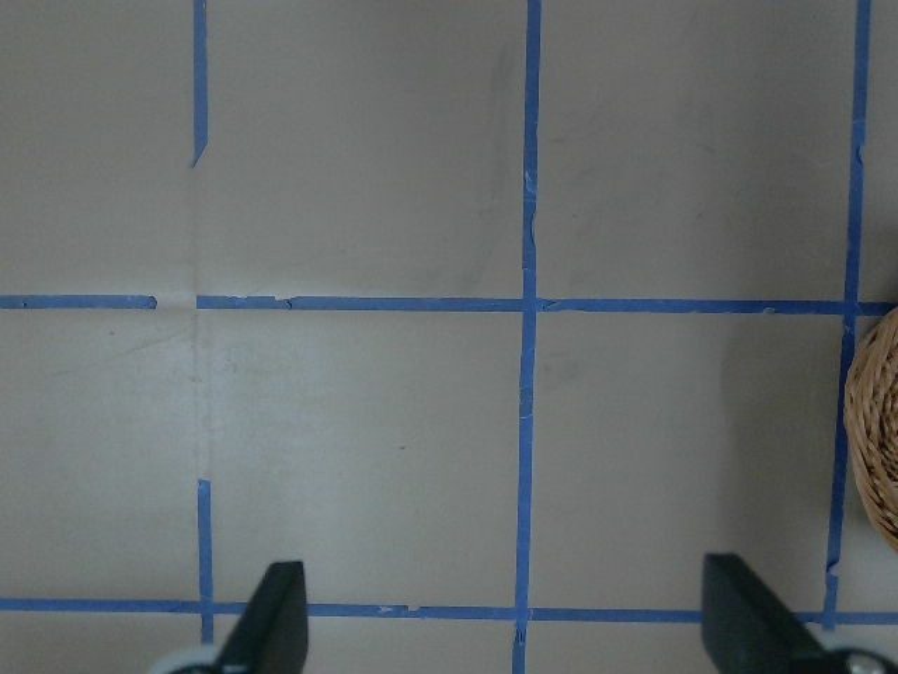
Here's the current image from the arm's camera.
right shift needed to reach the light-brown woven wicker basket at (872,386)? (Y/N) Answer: Y
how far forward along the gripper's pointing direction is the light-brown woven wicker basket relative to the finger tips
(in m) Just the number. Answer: 0.254
